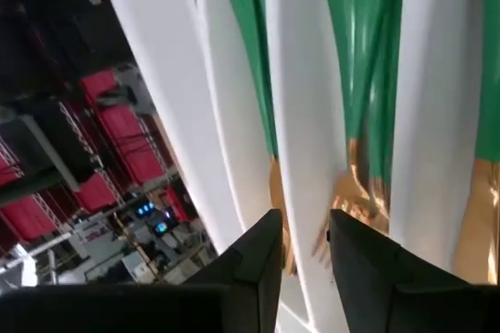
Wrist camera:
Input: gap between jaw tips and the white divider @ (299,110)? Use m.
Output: 0.060m
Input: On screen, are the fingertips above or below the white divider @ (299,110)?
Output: below
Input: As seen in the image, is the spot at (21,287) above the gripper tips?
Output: no
